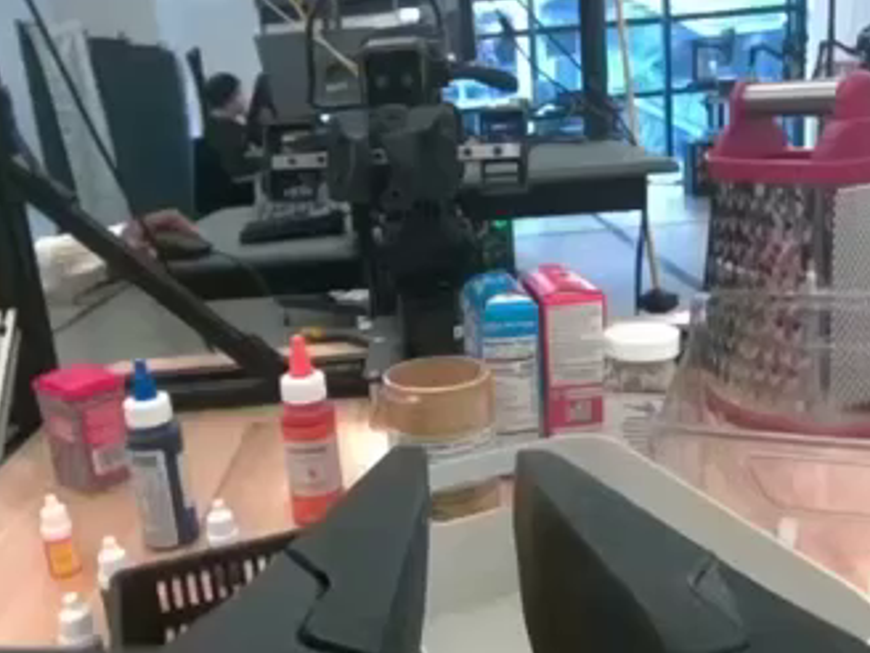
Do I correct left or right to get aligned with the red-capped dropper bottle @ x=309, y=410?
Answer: Left!
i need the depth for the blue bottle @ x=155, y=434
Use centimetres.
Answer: It's roughly 51.0 cm from the lens.
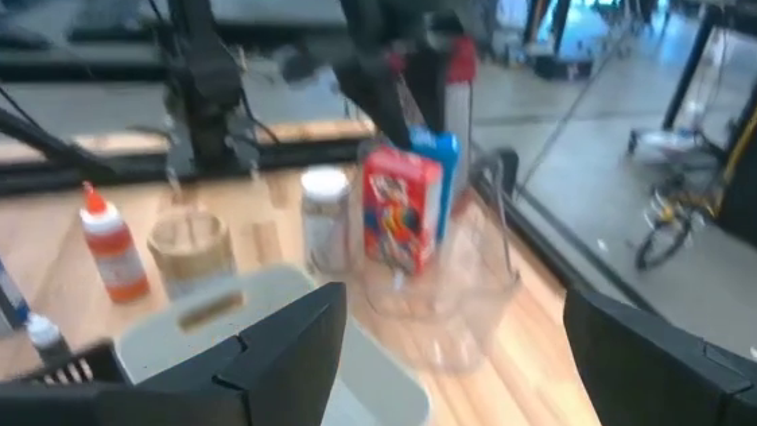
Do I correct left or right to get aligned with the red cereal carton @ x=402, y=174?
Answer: Left!
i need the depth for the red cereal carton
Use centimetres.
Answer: It's roughly 43.8 cm from the lens.
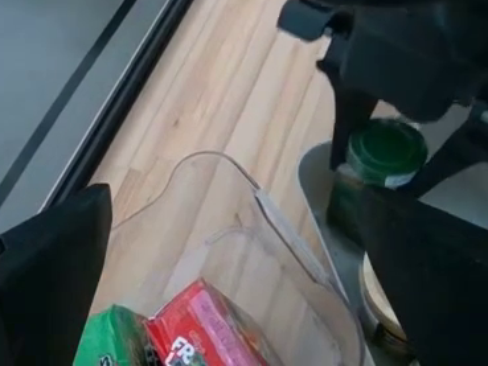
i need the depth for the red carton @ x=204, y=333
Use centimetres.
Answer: It's roughly 21.8 cm from the lens.
